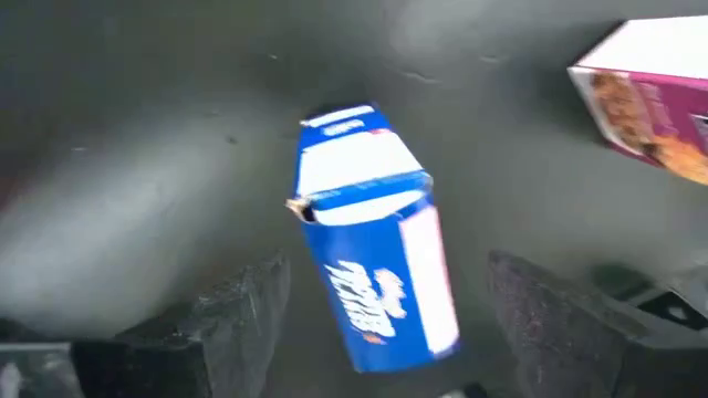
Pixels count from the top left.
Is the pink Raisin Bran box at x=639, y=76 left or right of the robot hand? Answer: Right.
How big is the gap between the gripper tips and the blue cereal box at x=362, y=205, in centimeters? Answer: 2.4 cm.
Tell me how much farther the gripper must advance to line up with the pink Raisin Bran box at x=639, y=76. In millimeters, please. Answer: 79 mm.
